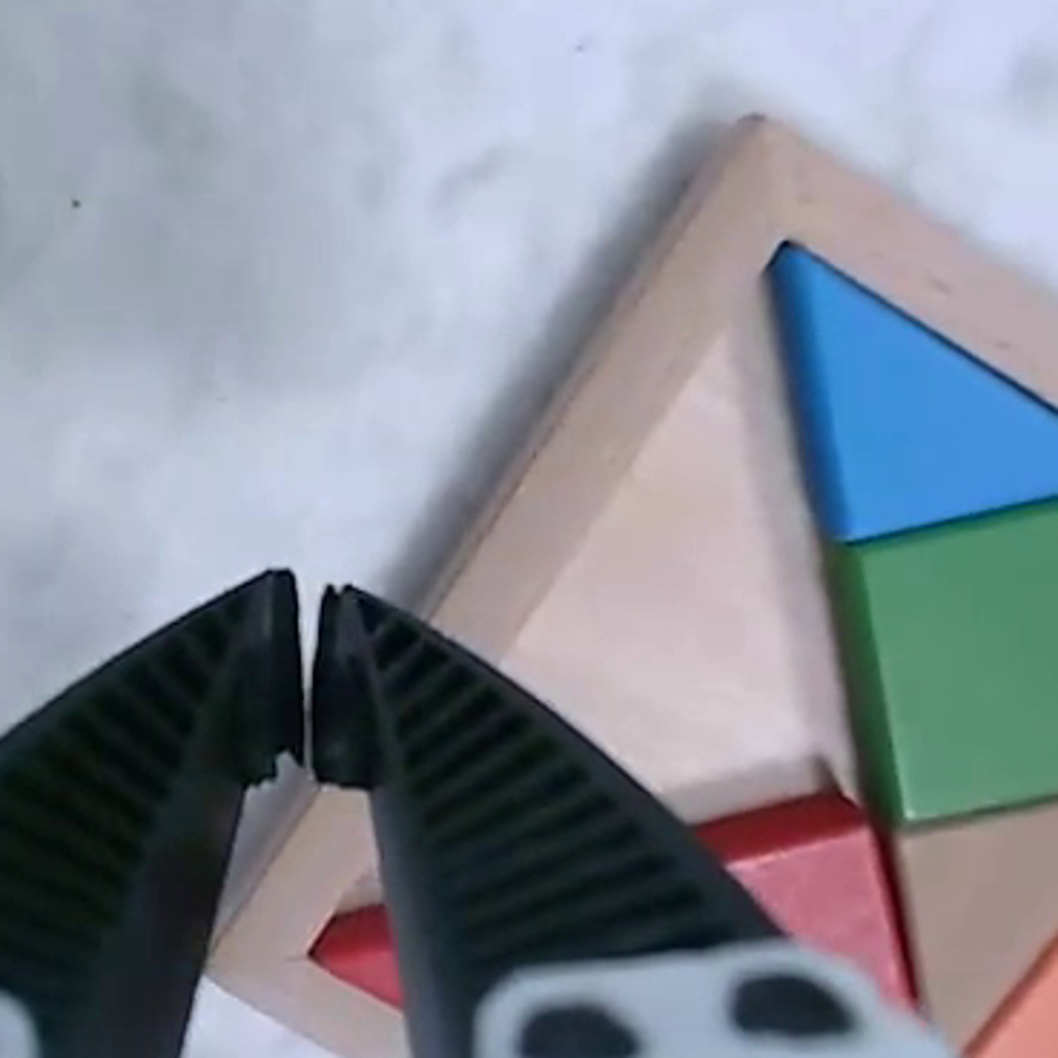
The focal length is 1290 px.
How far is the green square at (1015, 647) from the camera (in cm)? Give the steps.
Physical size ≈ 3.4 cm
Opposite edges: (988, 516), (1046, 794)
Apparent size = √((1046 − 988)² + (794 − 516)²) = 284 px
Distance from the camera = focal length × physical size ÷ apparent size = 1290 × 3.4 ÷ 284 = 15.4 cm
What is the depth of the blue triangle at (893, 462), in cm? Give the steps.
Physical size ≈ 2.4 cm
Opposite edges: (844, 541), (964, 352)
Apparent size = √((964 − 844)² + (541 − 352)²) = 224 px
Distance from the camera = focal length × physical size ÷ apparent size = 1290 × 2.4 ÷ 224 = 13.8 cm
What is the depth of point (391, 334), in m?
0.151
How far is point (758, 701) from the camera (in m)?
0.156
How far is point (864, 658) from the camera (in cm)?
14.9
